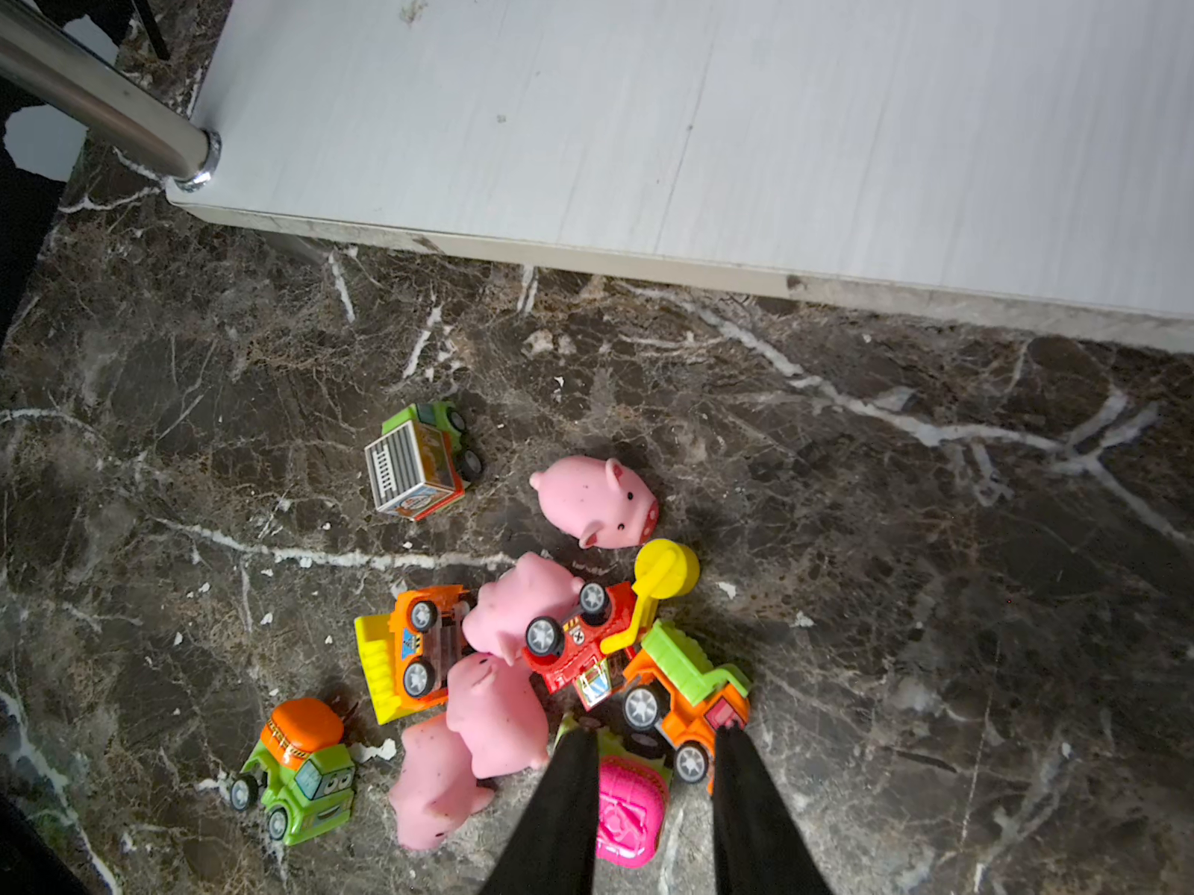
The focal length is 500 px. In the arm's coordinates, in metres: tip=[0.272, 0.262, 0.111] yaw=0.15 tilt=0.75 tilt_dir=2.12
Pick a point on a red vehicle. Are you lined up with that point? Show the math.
Red vehicle: at (567, 657)
Spot straight below the gripper: (730, 674)
Error right in the picture ≈ -0.058 m
Error up in the picture ≈ 0.003 m
Picture right, in the arm's axes = (cos(yaw), sin(yaw)) = (cos(0.15), sin(0.15)) = (0.989, 0.149)
Picture up, in the arm's axes = (-sin(yaw), cos(yaw)) = (-0.149, 0.989)
Move = error right × picture right + error up × picture up = -0.058 × (0.989, 0.149) + 0.003 × (-0.149, 0.989) = (-0.058, -0.006) m
Target = tip + move = (0.272, 0.262) + (-0.058, -0.006) = (0.214, 0.256) m
Length of the move = √((-0.058)² + (-0.006)²) = 0.058 m
Lined up (within 0.02 m)? 0.058 ≥ 0.02, so no
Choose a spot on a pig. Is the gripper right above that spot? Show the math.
Pig: at (597, 501)
Spot straight below the gripper: (730, 674)
Error right in the picture ≈ -0.048 m
Error up in the picture ≈ 0.055 m
Picture right, in the arm's axes = (cos(yaw), sin(yaw)) = (cos(0.15), sin(0.15)) = (0.989, 0.149)
Picture up, in the arm's axes = (-sin(yaw), cos(yaw)) = (-0.149, 0.989)
Move = error right × picture right + error up × picture up = -0.048 × (0.989, 0.149) + 0.055 × (-0.149, 0.989) = (-0.056, 0.047) m
Target = tip + move = (0.272, 0.262) + (-0.056, 0.047) = (0.216, 0.309) m
Length of the move = √((-0.056)² + 0.047²) = 0.073 m
Lined up (within 0.02 m)? 0.073 ≥ 0.02, so no
